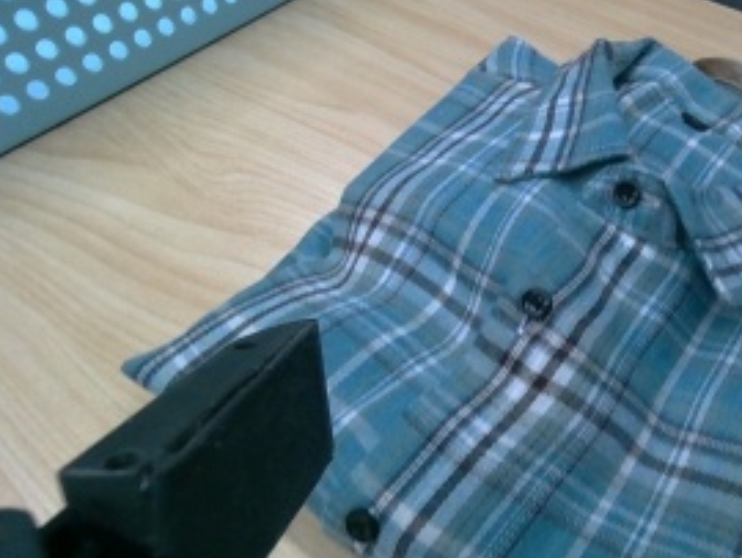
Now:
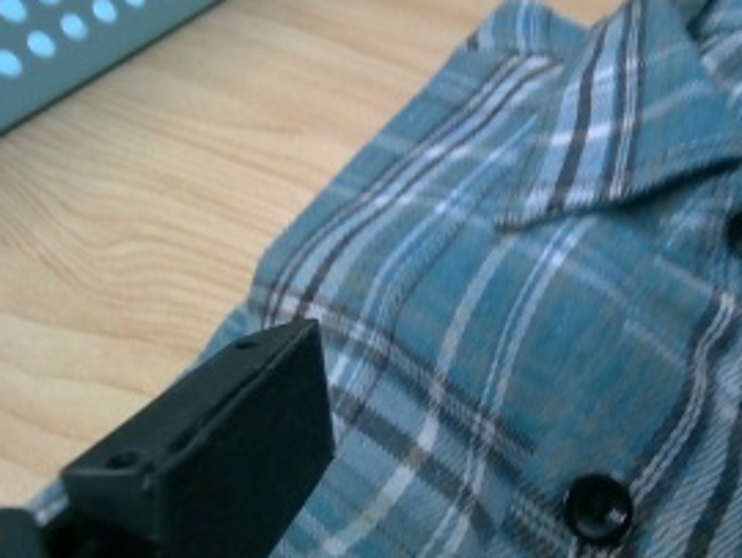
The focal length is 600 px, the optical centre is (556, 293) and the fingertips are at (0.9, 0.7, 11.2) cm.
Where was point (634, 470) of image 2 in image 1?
[555, 290]
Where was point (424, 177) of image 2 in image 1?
[451, 149]
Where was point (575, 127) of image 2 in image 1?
[543, 130]
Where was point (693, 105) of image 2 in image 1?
[608, 126]
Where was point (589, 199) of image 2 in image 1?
[547, 170]
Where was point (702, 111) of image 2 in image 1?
[611, 129]
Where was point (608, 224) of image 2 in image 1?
[556, 183]
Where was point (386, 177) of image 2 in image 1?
[426, 147]
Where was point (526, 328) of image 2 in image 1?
[508, 230]
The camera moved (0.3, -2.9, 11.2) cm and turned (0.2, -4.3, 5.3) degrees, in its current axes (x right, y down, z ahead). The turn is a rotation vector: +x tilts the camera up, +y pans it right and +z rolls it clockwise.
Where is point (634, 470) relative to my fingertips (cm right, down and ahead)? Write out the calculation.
In image 1: (555, 290)
Lens distortion: small
Without the rotation = (555, 290) rotated by (-0.2, 4.3, -5.3) degrees = (600, 290)
Shift in y = 290 − 470 = -180 px
Pixels from centre = 290 − 293 = -3 px
Depth = (focal length × move down − pixels from centre × move ahead) ÷ shift = (600 × (-2.9) − (-3) × 11.2) ÷ (-180) = (-1740 − (-33.6)) ÷ (-180) = -1706.4 ÷ (-180) = 9.5 cm
Right of the camera = (x − centre x) × depth ÷ focal length = (634 − 556) × 9.5 ÷ 600 = 1.2 cm
Down from the camera = (y − centre y) × depth ÷ focal length = (470 − 293) × 9.5 ÷ 600 = 2.8 cm
From the fingertips = (right, down, depth) − fingertips = (1.2, 2.8, 9.5) − (0.9, 0.7, 11.2) = (0.3, 2.1, -1.7) cm
Between the fingers? maybe
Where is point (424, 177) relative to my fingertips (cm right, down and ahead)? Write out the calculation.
In image 1: (451, 149)
Lens distortion: small
Without the rotation = (451, 149) rotated by (-0.2, 4.3, -5.3) degrees = (484, 161)
Shift in x = 484 − 424 = 60 px
Pixels from centre = 484 − 556 = -72 px
Depth = (focal length × move right − pixels from centre × move ahead) ÷ shift = (600 × 0.3 − (-72) × 11.2) ÷ 60 = (180 − (-806.4)) ÷ 60 = 986.4 ÷ 60 = 16.4 cm
Right of the camera = (x − centre x) × depth ÷ focal length = (424 − 556) × 16.4 ÷ 600 = -3.6 cm
Down from the camera = (y − centre y) × depth ÷ focal length = (177 − 293) × 16.4 ÷ 600 = -3.2 cm
From the fingertips = (right, down, depth) − fingertips = (-3.6, -3.2, 16.4) − (0.9, 0.7, 11.2) = (-4.5, -3.9, 5.2) cm
Between the fingers? no
